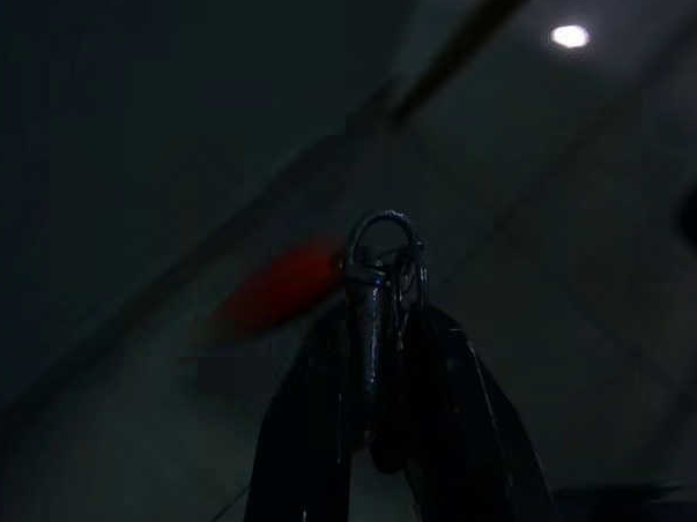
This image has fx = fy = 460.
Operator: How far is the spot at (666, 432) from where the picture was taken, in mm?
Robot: Depth: 730 millimetres.
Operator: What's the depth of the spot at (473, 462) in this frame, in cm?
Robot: 6.4 centimetres from the camera.
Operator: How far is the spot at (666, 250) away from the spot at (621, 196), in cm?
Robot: Somewhere around 11.4 centimetres.
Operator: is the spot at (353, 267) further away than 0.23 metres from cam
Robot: nope
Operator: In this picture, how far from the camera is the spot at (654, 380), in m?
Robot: That's 0.741 metres.
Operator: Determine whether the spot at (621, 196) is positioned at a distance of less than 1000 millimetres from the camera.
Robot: yep
